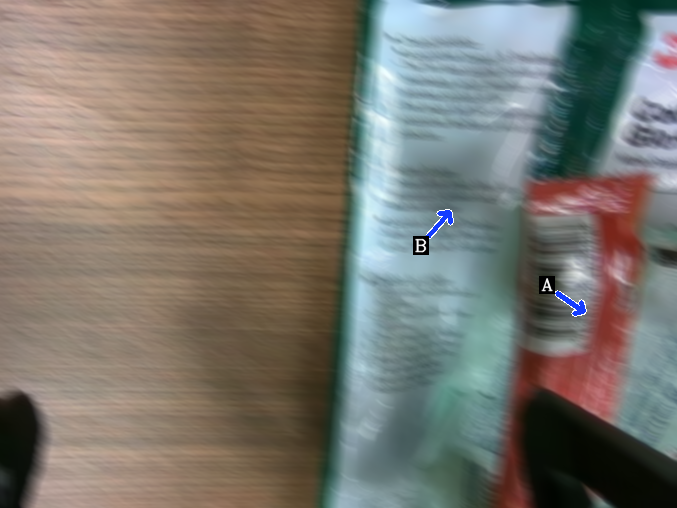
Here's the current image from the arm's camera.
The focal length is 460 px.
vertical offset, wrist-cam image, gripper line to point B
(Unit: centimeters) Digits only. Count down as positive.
-2.4
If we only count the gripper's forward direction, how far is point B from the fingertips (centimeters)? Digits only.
5.6
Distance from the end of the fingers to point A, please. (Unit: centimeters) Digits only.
7.3
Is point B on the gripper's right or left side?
right
